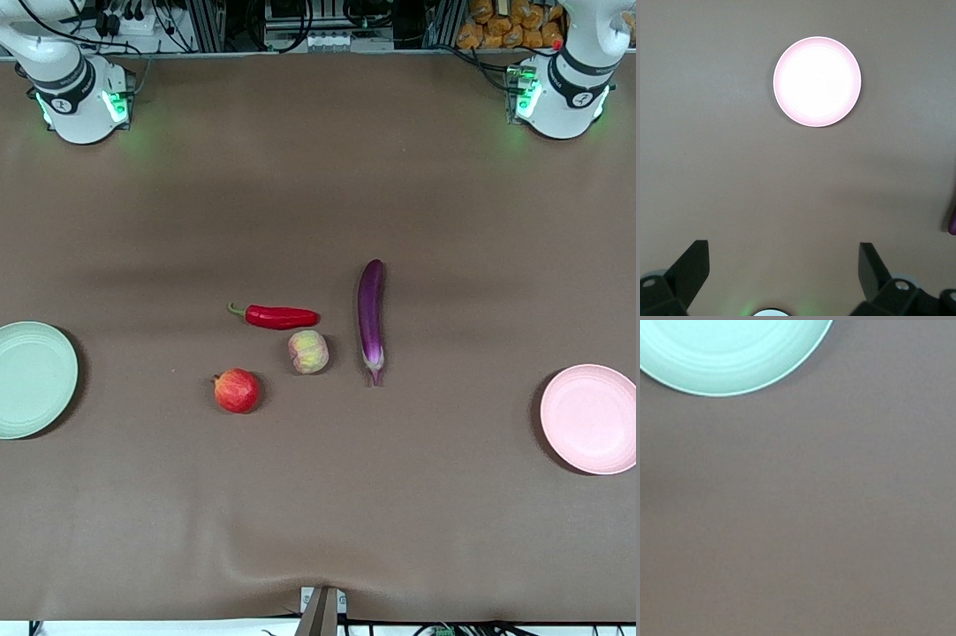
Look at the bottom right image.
Seen from the camera, of the surface at (723, 373) and the surface at (775, 586) the further one is the surface at (775, 586).
Of the two, the surface at (753, 620) and the surface at (789, 364), the farther is the surface at (753, 620).
As far as I can tell, the surface at (891, 563) is 675 mm from the camera.
